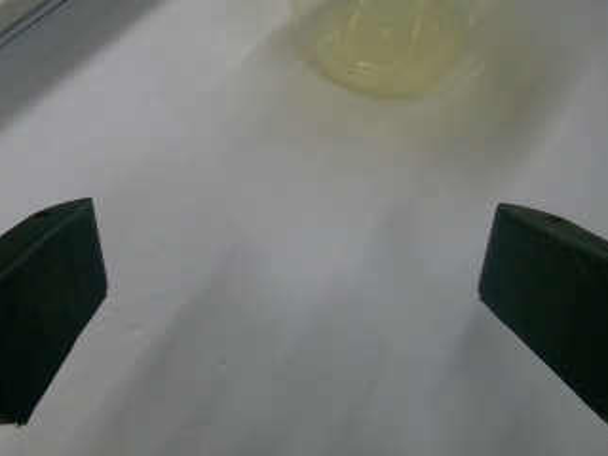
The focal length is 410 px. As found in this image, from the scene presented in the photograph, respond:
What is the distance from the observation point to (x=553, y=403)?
0.385 feet

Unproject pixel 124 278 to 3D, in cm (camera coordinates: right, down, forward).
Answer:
(-5.9, 1.6, 12.9)

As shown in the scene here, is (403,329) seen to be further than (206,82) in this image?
No

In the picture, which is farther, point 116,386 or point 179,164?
point 179,164

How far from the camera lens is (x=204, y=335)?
0.122 meters

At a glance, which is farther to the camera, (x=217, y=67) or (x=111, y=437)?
(x=217, y=67)

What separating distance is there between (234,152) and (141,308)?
0.213 ft

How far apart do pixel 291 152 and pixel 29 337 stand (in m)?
0.107

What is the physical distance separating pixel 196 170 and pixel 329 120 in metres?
0.054

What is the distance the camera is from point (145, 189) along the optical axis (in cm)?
14.5

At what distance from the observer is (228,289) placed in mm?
129

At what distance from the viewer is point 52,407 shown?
0.111m

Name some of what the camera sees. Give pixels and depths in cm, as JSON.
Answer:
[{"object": "container", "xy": [392, 44], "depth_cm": 17.8}]

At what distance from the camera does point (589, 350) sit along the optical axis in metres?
0.072

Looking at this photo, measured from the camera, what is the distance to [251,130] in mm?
157

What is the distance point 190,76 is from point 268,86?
34 millimetres

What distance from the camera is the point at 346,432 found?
4.40 inches

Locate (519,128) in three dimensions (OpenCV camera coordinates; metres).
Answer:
(0.079, -0.037, 0.160)
